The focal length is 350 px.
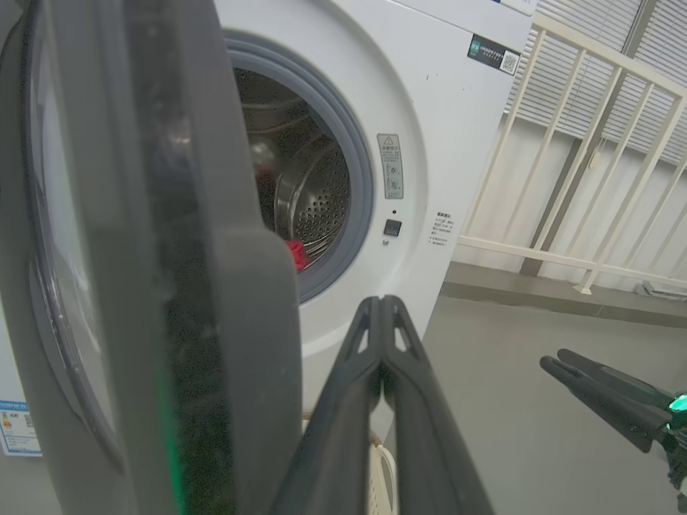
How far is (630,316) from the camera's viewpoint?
1.568 metres

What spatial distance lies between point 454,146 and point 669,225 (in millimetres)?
1945

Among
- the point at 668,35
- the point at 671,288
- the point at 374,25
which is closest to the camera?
the point at 374,25

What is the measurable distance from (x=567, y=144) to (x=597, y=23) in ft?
1.516

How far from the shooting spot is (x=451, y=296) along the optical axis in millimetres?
1427

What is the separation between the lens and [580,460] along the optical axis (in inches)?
29.79

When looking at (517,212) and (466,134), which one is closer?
(466,134)

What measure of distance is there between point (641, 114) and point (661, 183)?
1.277ft

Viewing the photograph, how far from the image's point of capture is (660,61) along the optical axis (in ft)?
4.177

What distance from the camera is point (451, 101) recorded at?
1.325 feet

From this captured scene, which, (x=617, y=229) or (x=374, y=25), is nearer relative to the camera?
(x=374, y=25)

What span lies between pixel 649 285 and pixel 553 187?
93.9cm

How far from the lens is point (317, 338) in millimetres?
537

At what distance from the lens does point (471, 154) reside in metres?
0.434

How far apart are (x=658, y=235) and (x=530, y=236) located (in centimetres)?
75.4

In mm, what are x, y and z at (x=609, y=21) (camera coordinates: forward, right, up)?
(1198, 1030, 924)

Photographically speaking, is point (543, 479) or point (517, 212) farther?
point (517, 212)

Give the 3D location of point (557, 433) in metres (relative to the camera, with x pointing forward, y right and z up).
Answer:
(0.828, 0.537, -0.446)

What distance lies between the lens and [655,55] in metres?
1.261

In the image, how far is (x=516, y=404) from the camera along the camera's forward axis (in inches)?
35.38

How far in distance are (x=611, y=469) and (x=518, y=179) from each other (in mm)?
1095

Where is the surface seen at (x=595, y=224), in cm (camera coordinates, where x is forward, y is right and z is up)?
(156.9, 122.4, 16.0)

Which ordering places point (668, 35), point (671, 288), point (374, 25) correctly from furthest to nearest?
1. point (671, 288)
2. point (668, 35)
3. point (374, 25)
